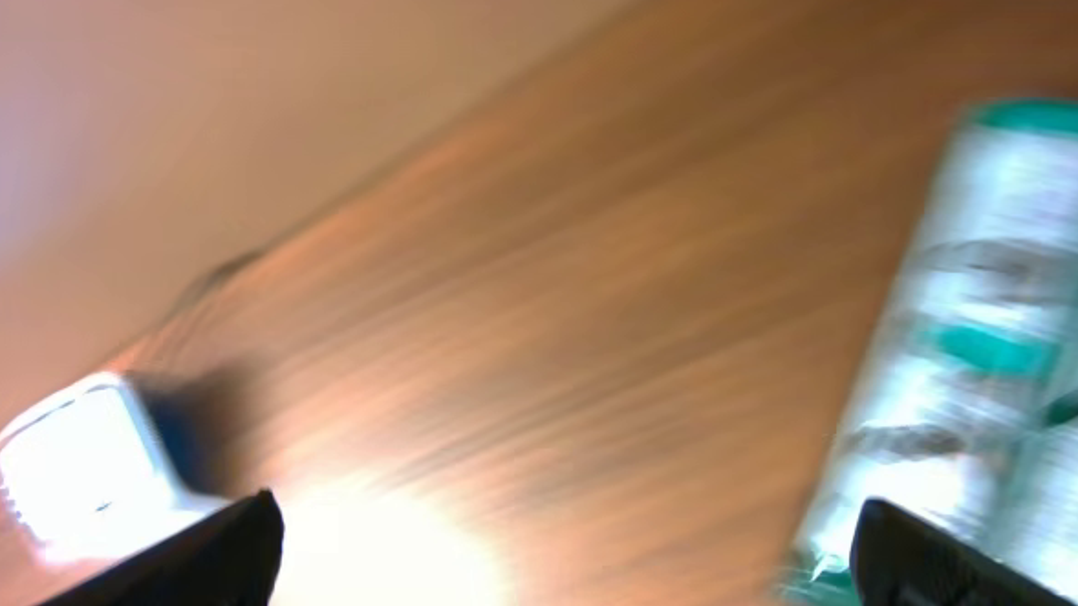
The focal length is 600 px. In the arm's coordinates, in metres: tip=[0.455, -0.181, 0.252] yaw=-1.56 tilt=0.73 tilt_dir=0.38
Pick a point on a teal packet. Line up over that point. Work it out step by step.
Teal packet: pixel (1045, 174)
Spot straight below the gripper: (710, 473)
Error right in the image ≈ 0.183 m
Error up in the image ≈ 0.155 m
Image right, in the arm's axes = (cos(yaw), sin(yaw)) = (cos(-1.56), sin(-1.56)) = (0.011, -1.000)
Image up, in the arm's axes = (-sin(yaw), cos(yaw)) = (1.000, 0.011)
Move = error right * image right + error up * image up = 0.183 * (0.011, -1.000) + 0.155 * (1.000, 0.011) = (0.157, -0.181) m
Target = tip + move = (0.455, -0.181) + (0.157, -0.181) = (0.612, -0.362) m
Length of the move = sqrt(0.157^2 + (-0.181)^2) = 0.240 m
Lined up before the move (within 0.02 m)? 0.240 >= 0.02, so no
